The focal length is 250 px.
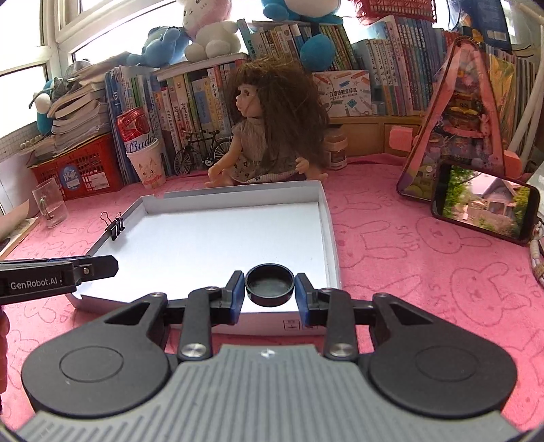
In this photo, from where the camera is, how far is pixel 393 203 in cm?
34.0

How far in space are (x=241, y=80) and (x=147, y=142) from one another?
0.241m

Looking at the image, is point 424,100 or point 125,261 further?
point 424,100

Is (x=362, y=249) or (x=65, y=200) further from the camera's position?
(x=65, y=200)

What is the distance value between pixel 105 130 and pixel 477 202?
0.742 meters

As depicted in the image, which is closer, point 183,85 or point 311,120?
point 311,120

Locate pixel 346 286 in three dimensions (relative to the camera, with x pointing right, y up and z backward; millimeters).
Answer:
(74, -67, -228)

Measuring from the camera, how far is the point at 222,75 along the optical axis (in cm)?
47.8

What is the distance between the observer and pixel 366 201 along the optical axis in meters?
0.356

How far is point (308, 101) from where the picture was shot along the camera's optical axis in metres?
0.366

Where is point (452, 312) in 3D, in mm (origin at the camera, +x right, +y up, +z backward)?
(166, -87, -173)

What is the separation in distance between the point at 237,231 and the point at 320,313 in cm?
24.6

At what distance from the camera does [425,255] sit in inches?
9.49

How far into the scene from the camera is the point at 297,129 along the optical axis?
15.25 inches

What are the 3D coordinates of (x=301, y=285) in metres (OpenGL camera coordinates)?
(0.015, -0.032, -0.116)

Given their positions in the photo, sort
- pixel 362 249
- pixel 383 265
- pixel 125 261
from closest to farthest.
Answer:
pixel 383 265 < pixel 362 249 < pixel 125 261

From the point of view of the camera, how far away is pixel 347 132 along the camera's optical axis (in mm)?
472

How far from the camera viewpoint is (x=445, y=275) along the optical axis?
0.211m

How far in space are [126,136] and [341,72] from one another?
0.453 meters

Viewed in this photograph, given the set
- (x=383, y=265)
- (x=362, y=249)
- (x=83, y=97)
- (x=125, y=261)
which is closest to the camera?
(x=383, y=265)

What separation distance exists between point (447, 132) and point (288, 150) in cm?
25.6

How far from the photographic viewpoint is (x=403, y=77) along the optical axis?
1.377ft

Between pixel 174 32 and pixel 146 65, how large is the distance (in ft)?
0.372
